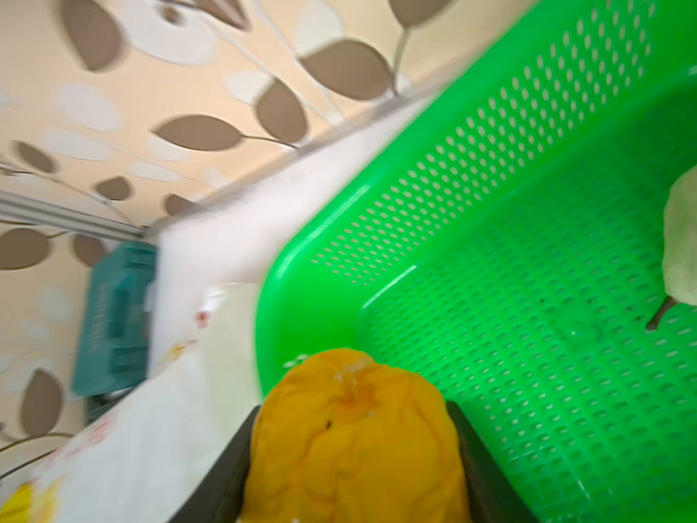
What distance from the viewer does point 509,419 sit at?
197mm

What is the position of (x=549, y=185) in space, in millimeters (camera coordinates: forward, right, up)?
(210, 144, 51)

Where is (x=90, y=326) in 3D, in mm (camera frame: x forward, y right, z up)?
(535, -469, -110)

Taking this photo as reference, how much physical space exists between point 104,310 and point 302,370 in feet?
1.971

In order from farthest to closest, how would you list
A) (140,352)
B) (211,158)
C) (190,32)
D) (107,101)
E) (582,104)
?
(140,352) > (211,158) > (107,101) > (190,32) > (582,104)

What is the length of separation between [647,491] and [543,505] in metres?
0.052

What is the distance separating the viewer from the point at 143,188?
1.479 ft

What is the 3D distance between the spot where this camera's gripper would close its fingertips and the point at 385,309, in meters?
0.172

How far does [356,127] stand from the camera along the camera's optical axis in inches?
13.02

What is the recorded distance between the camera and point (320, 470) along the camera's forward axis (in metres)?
0.060

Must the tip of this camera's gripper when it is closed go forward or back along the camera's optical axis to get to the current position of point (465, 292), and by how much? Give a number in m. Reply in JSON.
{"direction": "forward", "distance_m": 0.132}

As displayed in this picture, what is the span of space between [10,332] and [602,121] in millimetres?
870

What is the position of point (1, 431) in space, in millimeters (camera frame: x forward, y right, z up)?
(503, -587, -268)

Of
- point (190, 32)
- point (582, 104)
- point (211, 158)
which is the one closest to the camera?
point (582, 104)

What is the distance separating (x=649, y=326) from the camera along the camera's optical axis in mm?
165

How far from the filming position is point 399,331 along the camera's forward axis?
253mm

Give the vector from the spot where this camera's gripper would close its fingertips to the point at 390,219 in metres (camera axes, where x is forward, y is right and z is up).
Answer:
(0.124, 0.031, 0.079)

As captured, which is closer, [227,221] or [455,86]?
[455,86]

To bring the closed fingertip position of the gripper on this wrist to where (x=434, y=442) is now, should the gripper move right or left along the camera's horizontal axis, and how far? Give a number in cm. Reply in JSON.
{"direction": "right", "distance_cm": 1.8}

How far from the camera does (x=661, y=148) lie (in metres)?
0.179

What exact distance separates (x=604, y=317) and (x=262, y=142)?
1.256 ft

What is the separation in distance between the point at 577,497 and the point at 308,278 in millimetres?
209

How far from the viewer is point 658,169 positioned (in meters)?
0.177

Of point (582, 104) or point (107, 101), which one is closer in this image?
point (582, 104)

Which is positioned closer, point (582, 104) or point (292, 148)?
point (582, 104)

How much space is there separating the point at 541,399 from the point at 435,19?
1.018 feet

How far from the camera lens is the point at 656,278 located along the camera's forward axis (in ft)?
0.554
